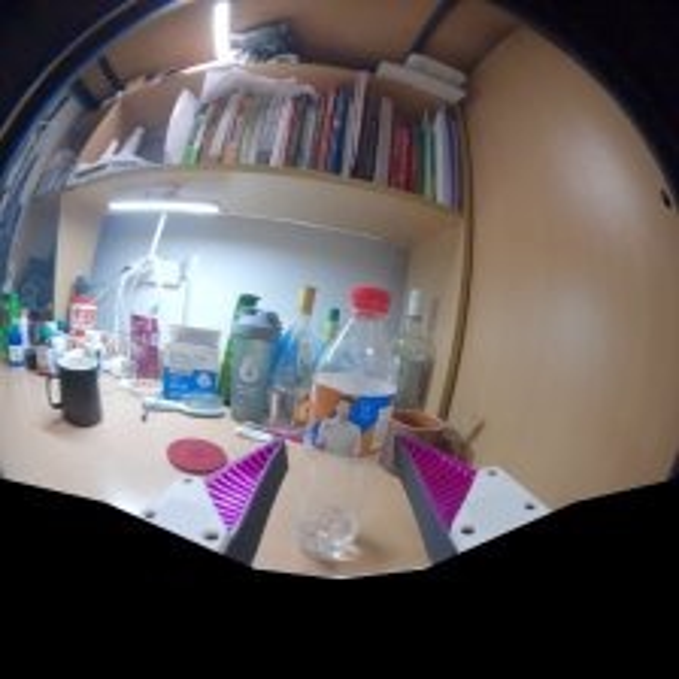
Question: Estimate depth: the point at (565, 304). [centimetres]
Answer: Around 23.6 centimetres

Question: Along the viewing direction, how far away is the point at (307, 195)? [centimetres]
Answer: Around 46.4 centimetres

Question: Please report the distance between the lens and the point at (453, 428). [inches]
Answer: Around 17.1 inches

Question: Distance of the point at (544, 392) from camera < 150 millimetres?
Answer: No

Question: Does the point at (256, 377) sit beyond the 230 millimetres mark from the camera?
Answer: Yes

